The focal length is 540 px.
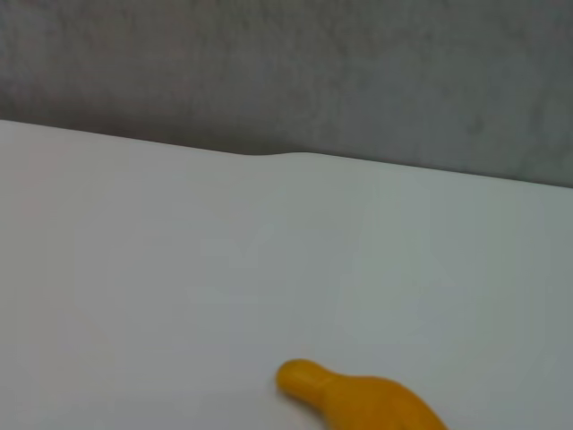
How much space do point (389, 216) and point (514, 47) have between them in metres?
0.15

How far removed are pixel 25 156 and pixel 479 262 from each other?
1.112 feet

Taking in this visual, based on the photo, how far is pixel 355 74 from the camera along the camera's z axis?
1.429ft

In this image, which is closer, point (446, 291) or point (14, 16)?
point (446, 291)

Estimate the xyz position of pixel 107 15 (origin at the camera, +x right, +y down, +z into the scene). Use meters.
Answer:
(-0.151, -0.164, 0.449)

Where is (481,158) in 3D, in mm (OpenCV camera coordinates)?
(155, -48, 449)

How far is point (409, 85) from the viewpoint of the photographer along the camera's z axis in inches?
16.96

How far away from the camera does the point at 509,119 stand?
0.43 m

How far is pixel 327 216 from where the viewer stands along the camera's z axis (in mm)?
376

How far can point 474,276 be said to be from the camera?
0.33 m

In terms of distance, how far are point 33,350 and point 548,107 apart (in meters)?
0.38

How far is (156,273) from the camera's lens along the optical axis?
0.31 meters

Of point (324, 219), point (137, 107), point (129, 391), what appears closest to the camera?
point (129, 391)

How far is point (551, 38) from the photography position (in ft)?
1.28

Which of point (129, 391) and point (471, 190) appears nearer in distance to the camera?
point (129, 391)

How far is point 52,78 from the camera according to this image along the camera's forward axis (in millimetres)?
490

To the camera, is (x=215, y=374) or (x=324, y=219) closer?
(x=215, y=374)

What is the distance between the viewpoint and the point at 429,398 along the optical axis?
0.25 meters

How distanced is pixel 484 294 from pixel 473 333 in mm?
36

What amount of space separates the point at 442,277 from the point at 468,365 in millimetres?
69

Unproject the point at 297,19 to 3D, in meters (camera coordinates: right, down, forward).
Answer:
(0.004, -0.152, 0.422)

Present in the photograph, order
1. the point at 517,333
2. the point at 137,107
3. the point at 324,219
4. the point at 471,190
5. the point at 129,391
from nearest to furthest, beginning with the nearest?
the point at 129,391 < the point at 517,333 < the point at 324,219 < the point at 471,190 < the point at 137,107

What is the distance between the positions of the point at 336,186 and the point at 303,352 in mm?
170
